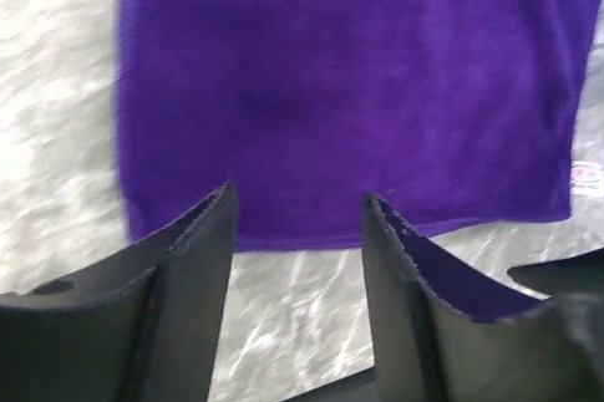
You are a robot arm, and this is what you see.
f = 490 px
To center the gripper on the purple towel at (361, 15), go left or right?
Right.
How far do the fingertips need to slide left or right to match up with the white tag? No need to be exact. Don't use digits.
Right: twenty-one centimetres.
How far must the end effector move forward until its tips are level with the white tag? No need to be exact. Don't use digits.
Fourteen centimetres.
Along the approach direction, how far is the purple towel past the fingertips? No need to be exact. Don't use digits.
Twelve centimetres.
